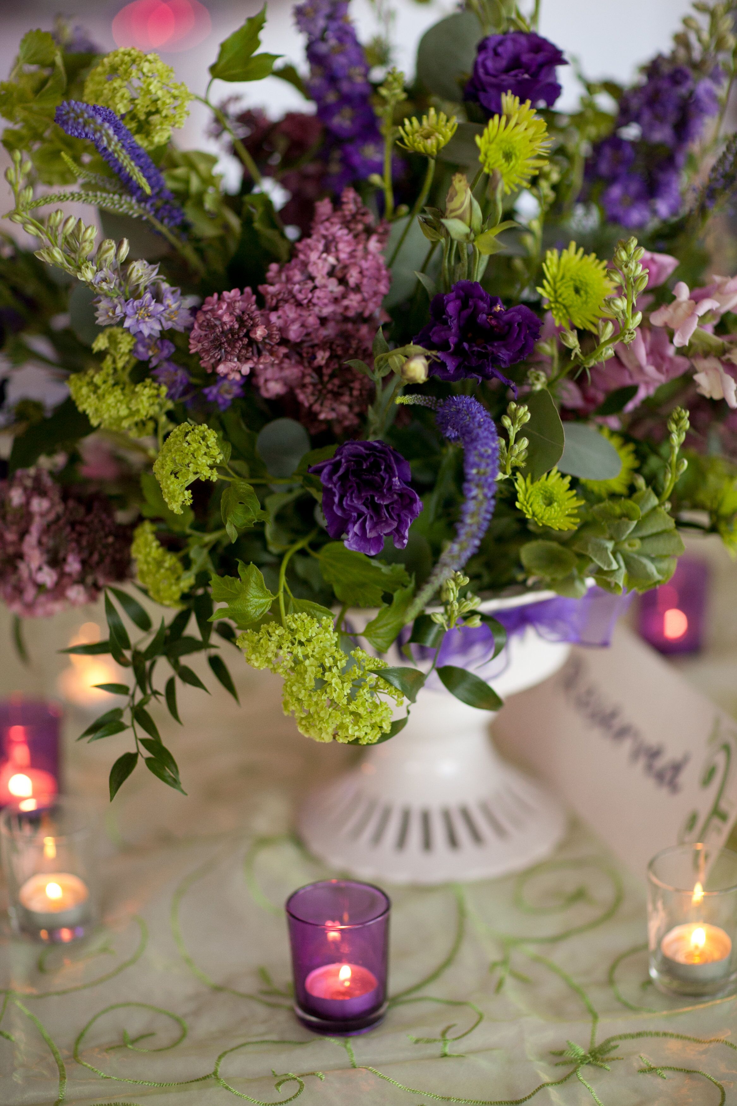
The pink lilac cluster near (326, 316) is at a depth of 57.5 cm.
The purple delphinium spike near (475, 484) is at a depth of 52.3 cm.
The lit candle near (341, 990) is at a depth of 61.5 cm.
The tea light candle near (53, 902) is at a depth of 69.3 cm.
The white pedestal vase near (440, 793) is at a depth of 76.4 cm.
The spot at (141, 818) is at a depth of 80.4 cm.
